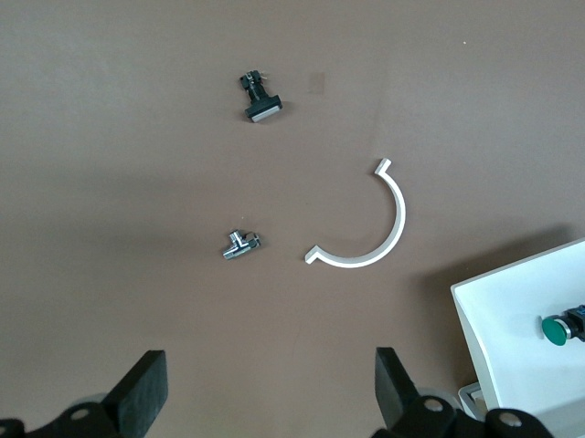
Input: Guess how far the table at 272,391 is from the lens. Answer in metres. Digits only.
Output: 0.612
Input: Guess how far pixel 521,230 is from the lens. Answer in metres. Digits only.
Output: 0.557
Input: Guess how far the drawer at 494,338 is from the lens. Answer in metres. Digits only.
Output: 0.527
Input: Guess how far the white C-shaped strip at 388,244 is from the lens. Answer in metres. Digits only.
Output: 0.541
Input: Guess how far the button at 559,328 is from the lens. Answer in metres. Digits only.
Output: 0.495
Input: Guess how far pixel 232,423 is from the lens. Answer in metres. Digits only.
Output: 0.624
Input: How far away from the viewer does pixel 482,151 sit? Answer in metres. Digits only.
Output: 0.527
